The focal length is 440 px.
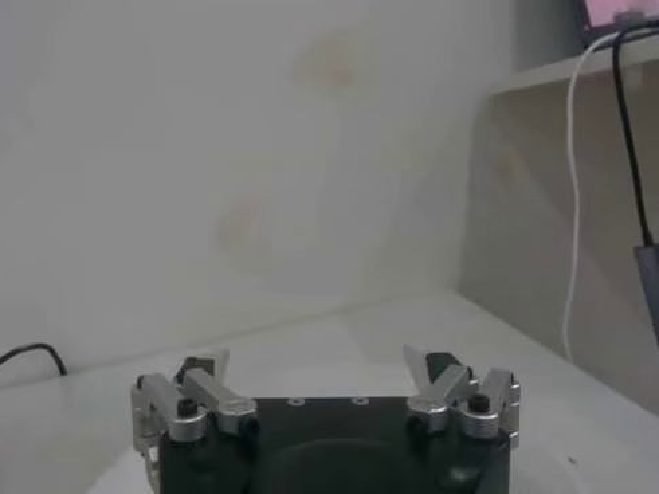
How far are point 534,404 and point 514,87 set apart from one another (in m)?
0.35

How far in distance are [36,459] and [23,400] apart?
14.5 cm

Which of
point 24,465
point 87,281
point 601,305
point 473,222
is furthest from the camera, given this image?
point 601,305

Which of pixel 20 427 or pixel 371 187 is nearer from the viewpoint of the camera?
pixel 20 427

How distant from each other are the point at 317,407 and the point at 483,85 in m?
0.55

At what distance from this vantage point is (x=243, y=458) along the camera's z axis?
0.13 metres

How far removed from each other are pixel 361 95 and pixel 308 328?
30.1 cm

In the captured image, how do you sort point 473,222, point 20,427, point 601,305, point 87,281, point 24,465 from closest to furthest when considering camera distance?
point 24,465
point 20,427
point 87,281
point 473,222
point 601,305

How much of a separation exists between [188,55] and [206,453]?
1.560ft

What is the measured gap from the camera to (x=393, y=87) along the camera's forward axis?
56.4 centimetres

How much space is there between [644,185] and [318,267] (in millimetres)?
487

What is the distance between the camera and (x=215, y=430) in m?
0.14

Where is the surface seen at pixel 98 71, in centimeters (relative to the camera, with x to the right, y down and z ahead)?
(-25.8, -19.6, 47.6)

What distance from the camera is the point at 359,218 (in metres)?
0.59

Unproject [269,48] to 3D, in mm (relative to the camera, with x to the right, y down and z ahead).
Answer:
(-71, -232, 517)

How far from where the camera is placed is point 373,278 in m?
0.62

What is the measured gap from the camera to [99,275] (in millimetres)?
526

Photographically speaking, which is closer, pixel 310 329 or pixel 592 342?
pixel 310 329

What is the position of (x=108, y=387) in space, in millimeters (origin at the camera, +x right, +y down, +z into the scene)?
(-257, 162, 490)

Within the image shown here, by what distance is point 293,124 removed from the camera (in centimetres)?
54.3

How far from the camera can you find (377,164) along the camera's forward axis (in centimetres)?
58.1

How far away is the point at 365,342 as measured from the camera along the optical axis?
50.7 cm

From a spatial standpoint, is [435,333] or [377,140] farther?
[377,140]
